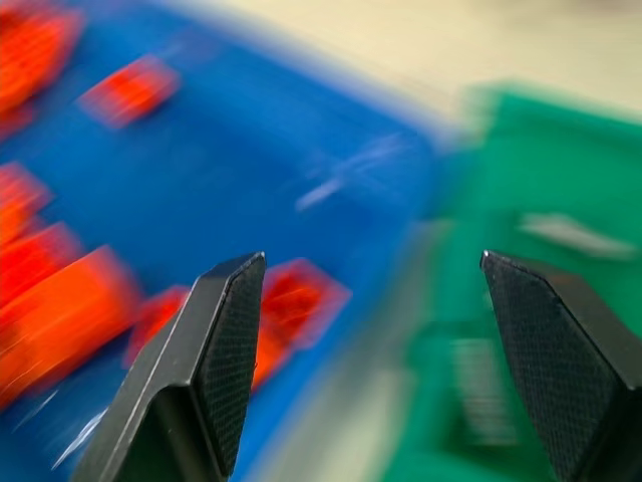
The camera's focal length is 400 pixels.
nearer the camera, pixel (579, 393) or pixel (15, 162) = pixel (579, 393)
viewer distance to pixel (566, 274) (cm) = 8
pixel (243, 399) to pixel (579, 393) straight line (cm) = 6
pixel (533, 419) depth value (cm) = 8
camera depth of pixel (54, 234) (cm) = 20
